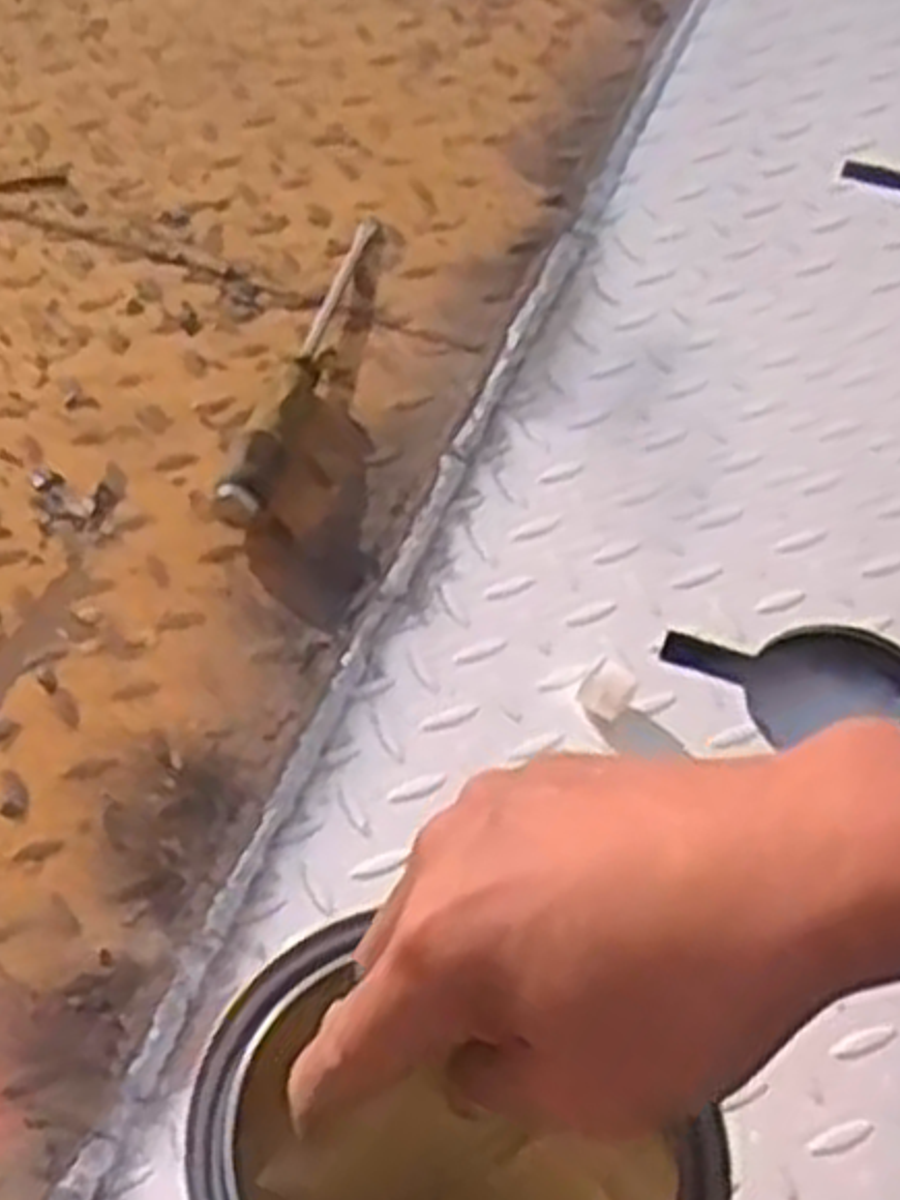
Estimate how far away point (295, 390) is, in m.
0.81
